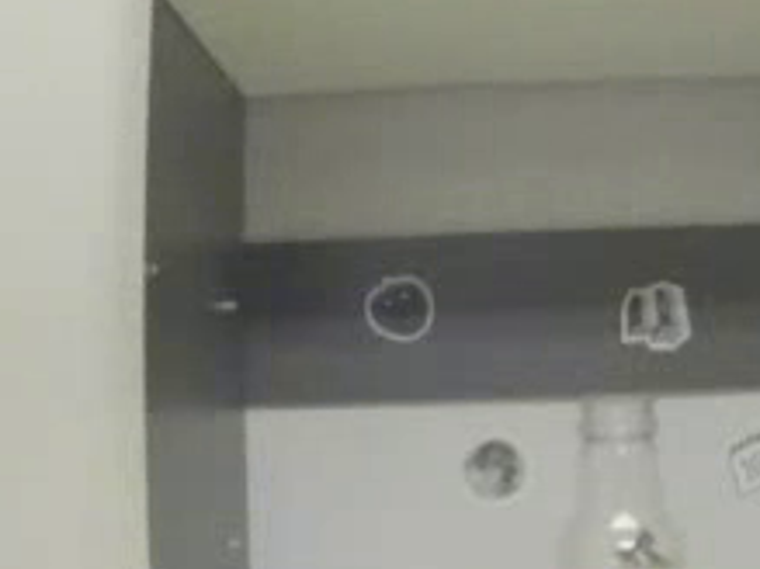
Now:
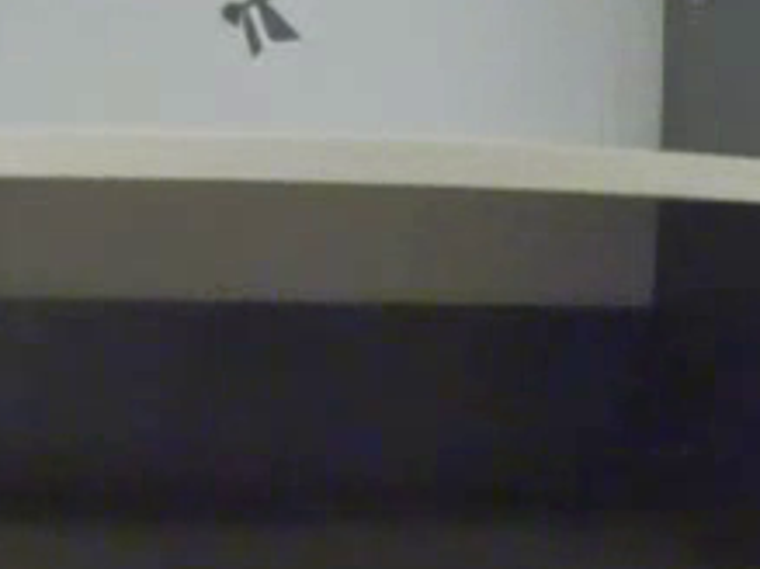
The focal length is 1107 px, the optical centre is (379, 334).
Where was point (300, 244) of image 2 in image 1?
out of view
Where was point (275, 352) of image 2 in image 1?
out of view
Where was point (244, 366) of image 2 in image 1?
out of view
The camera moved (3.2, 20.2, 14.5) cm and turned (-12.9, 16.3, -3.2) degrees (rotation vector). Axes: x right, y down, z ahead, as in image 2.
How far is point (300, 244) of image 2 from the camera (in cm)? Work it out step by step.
In image 1: out of view, so can't triangulate
Estimated depth ~ 58.8 cm
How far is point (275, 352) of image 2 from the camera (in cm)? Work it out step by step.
In image 1: out of view, so can't triangulate
Estimated depth ~ 59.5 cm
